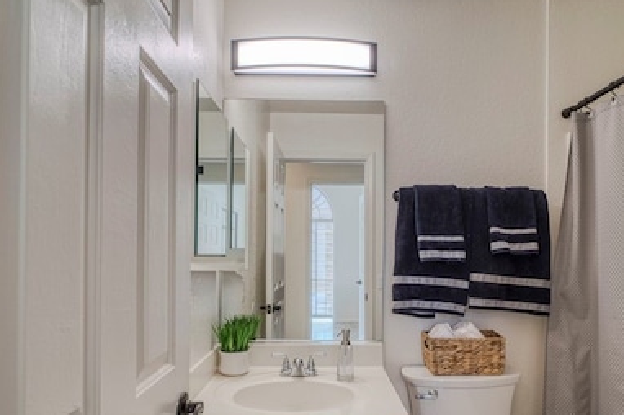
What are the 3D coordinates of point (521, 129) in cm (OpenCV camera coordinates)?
(91, -33, 180)

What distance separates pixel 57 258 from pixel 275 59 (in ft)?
4.83

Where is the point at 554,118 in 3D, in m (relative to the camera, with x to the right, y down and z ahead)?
(1.05, -0.37, 1.79)

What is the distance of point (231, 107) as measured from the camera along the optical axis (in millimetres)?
1813

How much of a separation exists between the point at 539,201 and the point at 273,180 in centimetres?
112

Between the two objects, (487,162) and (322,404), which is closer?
(322,404)

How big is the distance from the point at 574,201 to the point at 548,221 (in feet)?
0.39

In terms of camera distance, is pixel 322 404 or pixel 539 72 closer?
pixel 322 404

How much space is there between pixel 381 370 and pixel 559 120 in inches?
51.3

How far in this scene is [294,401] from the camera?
150cm

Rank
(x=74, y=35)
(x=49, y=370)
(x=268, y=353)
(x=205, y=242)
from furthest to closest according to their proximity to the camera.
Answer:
(x=268, y=353)
(x=205, y=242)
(x=74, y=35)
(x=49, y=370)

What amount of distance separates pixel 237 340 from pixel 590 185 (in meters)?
1.51

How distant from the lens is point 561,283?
1639mm

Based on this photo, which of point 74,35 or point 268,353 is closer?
point 74,35

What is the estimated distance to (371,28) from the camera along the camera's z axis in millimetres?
1856

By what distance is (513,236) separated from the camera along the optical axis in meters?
1.65

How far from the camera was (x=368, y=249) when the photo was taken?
1754 millimetres

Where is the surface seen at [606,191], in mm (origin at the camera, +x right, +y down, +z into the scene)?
(1104, -53, 1518)

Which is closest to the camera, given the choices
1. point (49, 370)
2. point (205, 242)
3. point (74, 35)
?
point (49, 370)

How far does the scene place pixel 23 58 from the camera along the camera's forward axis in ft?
1.44

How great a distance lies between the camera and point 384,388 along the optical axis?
4.71ft

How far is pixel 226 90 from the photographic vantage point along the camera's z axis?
6.04 ft

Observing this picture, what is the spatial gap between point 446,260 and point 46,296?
146cm
